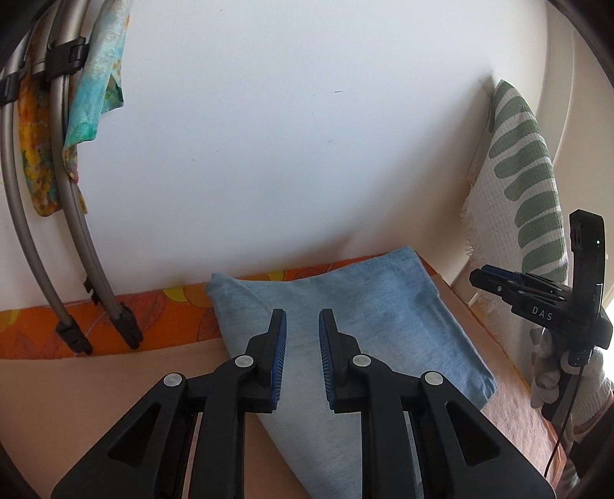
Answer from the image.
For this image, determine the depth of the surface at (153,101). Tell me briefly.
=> The surface at (153,101) lies at roughly 11.4 cm from the camera.
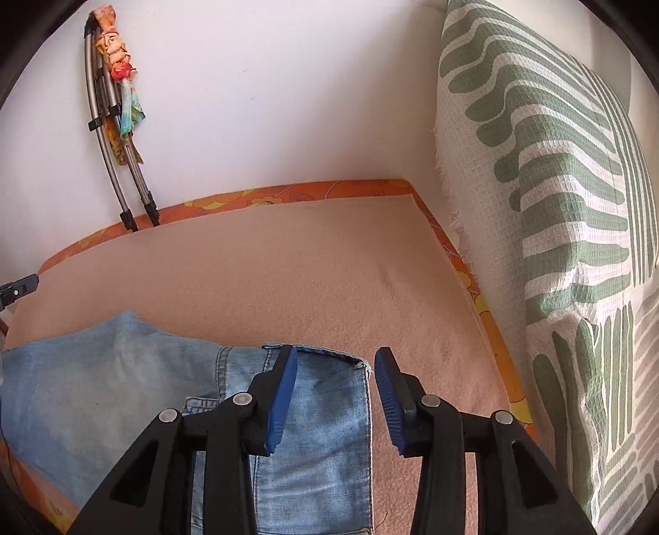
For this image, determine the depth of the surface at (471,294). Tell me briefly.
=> The surface at (471,294) lies at roughly 27.4 cm from the camera.
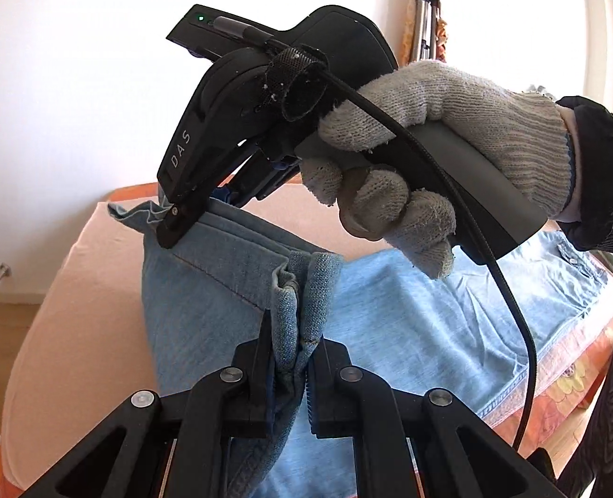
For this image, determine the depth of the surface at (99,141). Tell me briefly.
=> The surface at (99,141) lies at roughly 43.3 cm from the camera.
